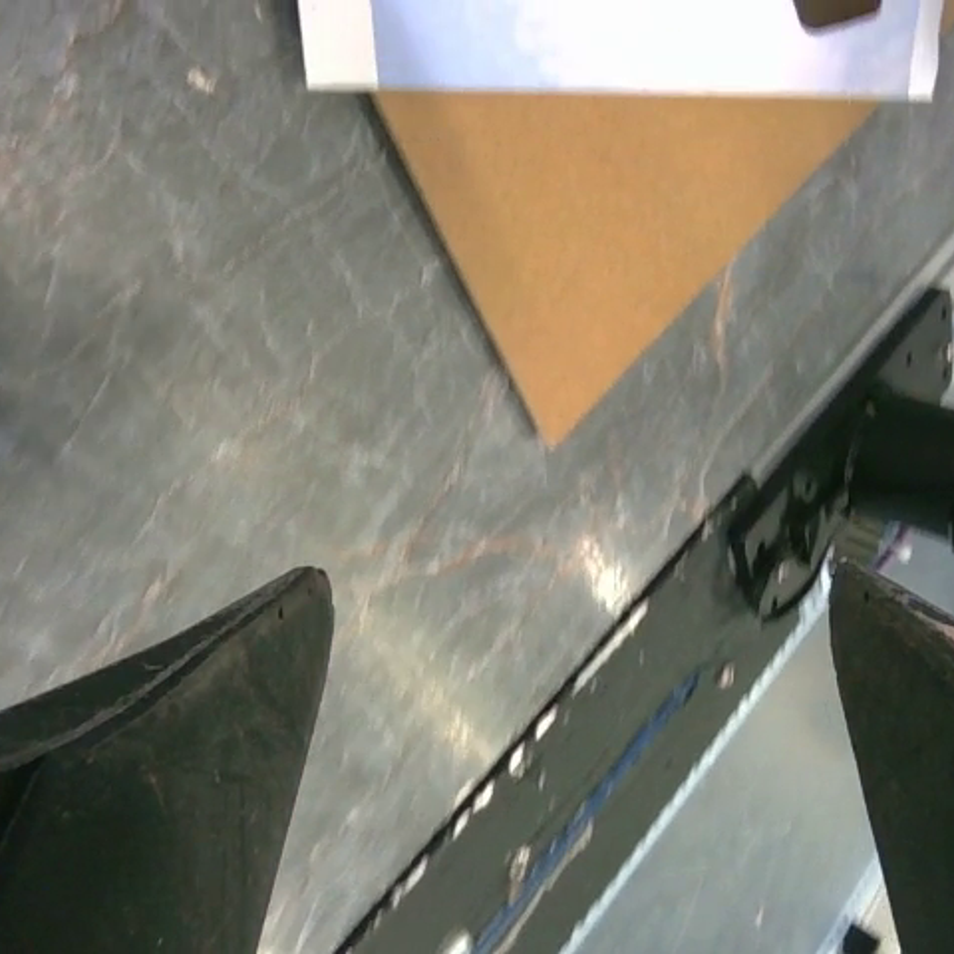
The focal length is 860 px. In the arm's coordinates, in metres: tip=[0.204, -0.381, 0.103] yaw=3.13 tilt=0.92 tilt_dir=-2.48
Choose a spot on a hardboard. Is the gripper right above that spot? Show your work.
Hardboard: at (601, 197)
Going straight down, the gripper lands at: (299, 461)
Error right in the picture ≈ 0.101 m
Error up in the picture ≈ 0.058 m
Picture right, in the arm's axes = (cos(yaw), sin(yaw)) = (cos(3.13), sin(3.13)) = (-1.000, 0.012)
Picture up, in the arm's axes = (-sin(yaw), cos(yaw)) = (-0.012, -1.000)
Move = error right × picture right + error up × picture up = 0.101 × (-1.000, 0.012) + 0.058 × (-0.012, -1.000) = (-0.102, -0.057) m
Goal = tip + move = (0.204, -0.381) + (-0.102, -0.057) = (0.102, -0.438) m
Distance to move = √((-0.102)² + (-0.057)²) = 0.117 m
Lined up (within 0.02 m)? 0.117 ≥ 0.02, so no
